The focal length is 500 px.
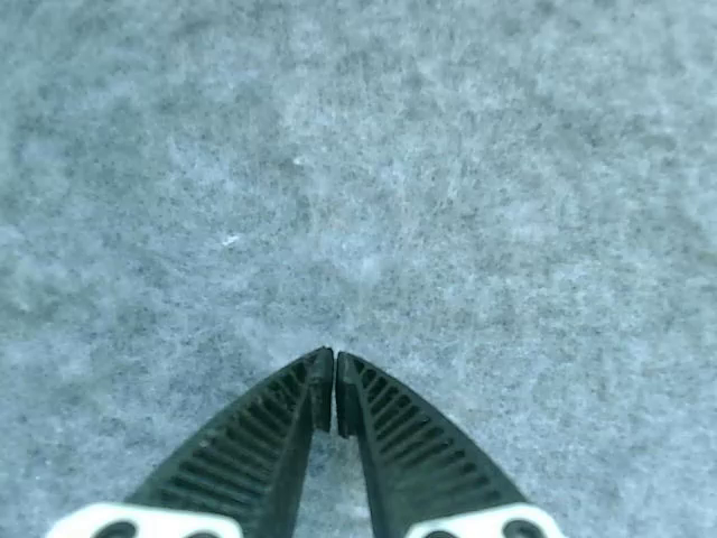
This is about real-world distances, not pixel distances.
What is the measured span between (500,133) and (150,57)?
0.10 m

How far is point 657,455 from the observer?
0.422ft

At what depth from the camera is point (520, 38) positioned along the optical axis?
146mm

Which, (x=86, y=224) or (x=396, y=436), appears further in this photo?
(x=86, y=224)

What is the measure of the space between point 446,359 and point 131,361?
0.08 meters

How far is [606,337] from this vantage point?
0.13 metres

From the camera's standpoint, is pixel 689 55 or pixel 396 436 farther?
pixel 689 55

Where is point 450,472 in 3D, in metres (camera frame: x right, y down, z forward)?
(0.013, 0.034, 0.085)

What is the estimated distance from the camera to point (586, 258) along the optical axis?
13.6 cm

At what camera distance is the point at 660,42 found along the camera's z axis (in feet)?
0.47

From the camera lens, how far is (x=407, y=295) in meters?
0.14

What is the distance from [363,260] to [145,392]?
68 millimetres

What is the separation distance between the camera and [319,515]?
129 mm

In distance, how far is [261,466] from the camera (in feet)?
0.28

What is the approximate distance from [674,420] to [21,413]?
0.17 metres

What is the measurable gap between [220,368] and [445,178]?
80 mm

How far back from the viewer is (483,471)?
0.278ft

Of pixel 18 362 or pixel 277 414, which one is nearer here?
pixel 277 414

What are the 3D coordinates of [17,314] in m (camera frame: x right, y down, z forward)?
(-0.097, 0.012, 0.138)

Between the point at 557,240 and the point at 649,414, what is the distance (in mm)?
50

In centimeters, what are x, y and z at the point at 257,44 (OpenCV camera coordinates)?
(-3.3, -6.6, 14.8)
